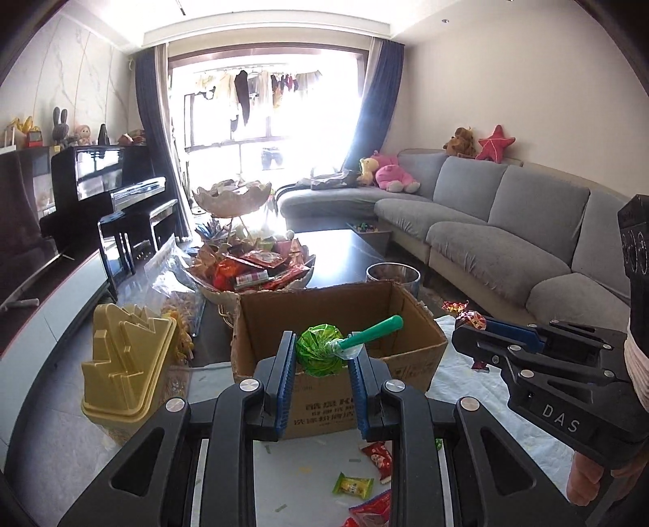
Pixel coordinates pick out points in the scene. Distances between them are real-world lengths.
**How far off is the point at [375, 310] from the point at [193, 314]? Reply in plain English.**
I'd say 39.1 cm.

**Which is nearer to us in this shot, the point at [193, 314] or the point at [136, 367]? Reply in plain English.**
The point at [136, 367] sits closer.

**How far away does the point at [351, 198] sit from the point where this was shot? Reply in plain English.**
186.7 cm from the camera.

